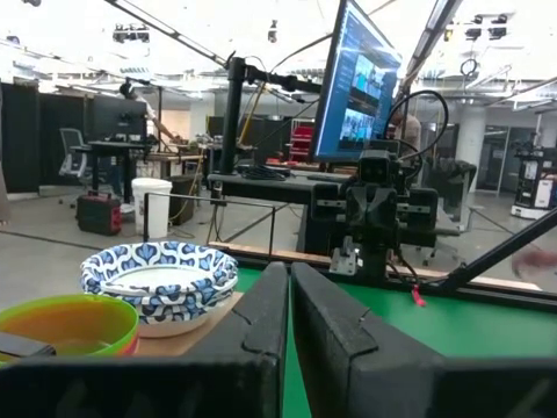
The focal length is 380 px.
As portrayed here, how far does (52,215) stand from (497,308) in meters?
5.32

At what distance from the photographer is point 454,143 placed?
5.35 m

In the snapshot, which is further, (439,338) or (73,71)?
(73,71)

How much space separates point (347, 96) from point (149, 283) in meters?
0.90

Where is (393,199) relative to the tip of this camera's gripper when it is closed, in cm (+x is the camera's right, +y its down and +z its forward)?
(16.8, -3.5, 46.4)

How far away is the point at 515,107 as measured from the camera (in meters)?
5.14

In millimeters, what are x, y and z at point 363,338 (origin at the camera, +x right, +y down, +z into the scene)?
(14, 22, 64)

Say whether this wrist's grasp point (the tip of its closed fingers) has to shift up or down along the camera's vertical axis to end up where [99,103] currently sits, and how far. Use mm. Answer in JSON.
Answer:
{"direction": "up", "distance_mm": 1416}

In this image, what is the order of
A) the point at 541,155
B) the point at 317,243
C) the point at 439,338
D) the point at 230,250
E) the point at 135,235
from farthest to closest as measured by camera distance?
the point at 541,155
the point at 135,235
the point at 317,243
the point at 230,250
the point at 439,338

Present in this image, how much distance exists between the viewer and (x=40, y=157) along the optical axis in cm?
542.8

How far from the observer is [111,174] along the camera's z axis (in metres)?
4.95

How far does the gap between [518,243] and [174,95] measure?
5.66m

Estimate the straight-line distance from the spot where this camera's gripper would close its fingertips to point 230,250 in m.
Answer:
0.80

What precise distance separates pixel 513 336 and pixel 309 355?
0.65m

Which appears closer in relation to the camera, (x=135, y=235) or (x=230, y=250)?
(x=230, y=250)

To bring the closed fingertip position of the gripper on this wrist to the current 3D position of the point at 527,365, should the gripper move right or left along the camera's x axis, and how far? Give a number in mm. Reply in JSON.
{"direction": "right", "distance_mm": 20}

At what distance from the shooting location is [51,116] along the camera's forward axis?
17.384 feet

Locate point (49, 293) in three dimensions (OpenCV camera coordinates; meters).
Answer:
(-1.681, 0.617, 2.627)

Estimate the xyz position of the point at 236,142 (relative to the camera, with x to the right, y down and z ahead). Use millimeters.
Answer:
(-155, -240, 1350)

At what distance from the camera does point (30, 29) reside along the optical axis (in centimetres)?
531.9

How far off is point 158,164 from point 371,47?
4464 mm

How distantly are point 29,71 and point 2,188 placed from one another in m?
2.22

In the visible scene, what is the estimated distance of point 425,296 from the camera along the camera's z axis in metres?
0.73

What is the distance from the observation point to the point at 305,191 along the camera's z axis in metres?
1.21

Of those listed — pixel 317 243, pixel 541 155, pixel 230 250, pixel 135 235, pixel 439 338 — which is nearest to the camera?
pixel 439 338

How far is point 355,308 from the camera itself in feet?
0.25

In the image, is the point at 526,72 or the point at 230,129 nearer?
the point at 230,129
